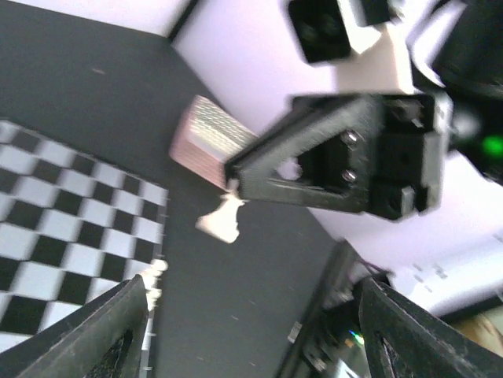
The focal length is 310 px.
**How much do the fingers need to go left or right to get in line with the white pawn near <218, 224>, in cm?**
left 2 centimetres

**Say whether the small black-and-white chequered board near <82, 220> is left of the gripper.
(A) No
(B) Yes**
B

